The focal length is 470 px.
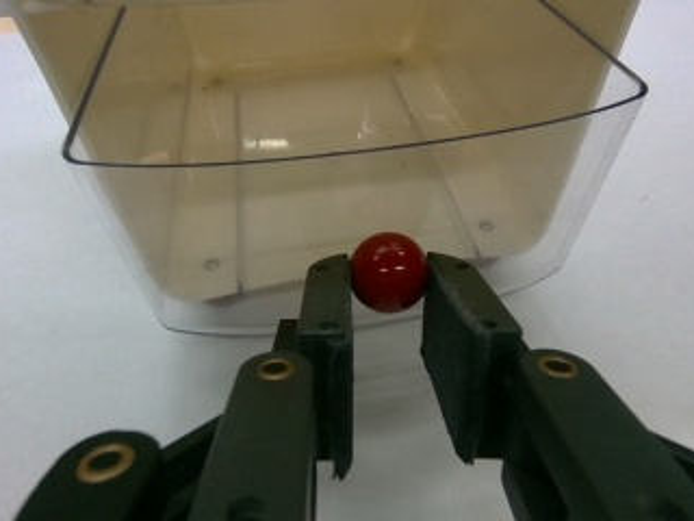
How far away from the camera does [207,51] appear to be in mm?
236

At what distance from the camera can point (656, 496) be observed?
0.044m

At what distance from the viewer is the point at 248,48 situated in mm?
239

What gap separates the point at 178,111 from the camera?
202 millimetres

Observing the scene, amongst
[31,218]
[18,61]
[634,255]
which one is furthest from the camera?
[18,61]

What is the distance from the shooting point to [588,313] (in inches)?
6.27

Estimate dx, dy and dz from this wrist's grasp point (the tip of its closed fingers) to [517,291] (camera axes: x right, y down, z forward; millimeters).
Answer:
(50, 4, 53)

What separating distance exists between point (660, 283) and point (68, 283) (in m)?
0.215

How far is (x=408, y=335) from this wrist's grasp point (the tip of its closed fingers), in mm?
47

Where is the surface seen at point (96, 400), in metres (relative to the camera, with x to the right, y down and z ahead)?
(-0.076, 0.042, 0.142)

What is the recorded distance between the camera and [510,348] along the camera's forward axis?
2.78 inches

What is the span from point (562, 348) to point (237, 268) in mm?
108

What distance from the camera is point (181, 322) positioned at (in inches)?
6.08

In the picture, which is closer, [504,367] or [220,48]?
[504,367]

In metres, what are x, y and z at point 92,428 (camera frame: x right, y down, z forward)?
(-0.074, 0.049, 0.136)

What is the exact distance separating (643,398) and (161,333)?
6.00 inches

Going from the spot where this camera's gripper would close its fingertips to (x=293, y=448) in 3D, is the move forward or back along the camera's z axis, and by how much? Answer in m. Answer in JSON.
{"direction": "back", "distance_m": 0.063}

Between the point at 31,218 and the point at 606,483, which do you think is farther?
the point at 31,218

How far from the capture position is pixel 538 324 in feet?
0.516

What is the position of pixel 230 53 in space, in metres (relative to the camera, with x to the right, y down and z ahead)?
(-0.059, -0.105, 0.239)

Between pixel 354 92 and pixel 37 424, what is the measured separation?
185 millimetres

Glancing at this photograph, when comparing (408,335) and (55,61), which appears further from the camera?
(408,335)

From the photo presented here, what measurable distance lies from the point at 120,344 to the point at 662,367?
17.3cm

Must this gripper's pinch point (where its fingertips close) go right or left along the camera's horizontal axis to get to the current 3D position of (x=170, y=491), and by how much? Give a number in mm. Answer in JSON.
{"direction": "left", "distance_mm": 33}

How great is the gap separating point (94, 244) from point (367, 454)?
0.439 feet

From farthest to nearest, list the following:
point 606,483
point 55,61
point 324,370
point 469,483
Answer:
point 469,483
point 55,61
point 324,370
point 606,483

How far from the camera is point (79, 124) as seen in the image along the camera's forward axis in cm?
10.1
